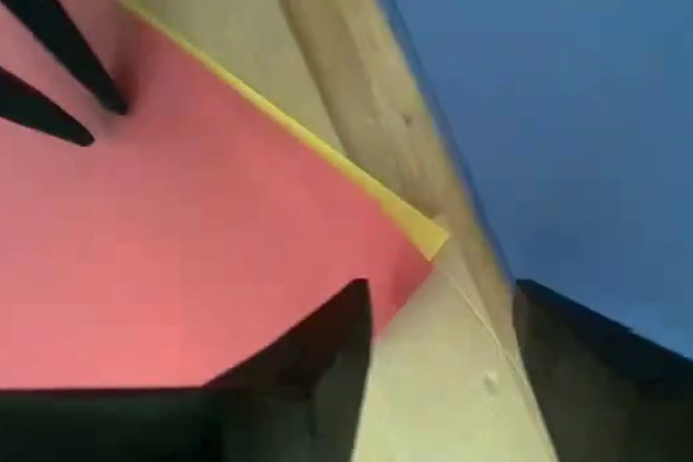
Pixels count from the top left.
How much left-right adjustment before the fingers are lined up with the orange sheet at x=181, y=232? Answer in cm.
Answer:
8.6 left
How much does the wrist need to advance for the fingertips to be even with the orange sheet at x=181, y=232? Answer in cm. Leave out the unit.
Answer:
3.4
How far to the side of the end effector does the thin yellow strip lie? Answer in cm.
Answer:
0.6 left
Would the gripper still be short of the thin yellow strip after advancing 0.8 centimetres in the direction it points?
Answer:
yes
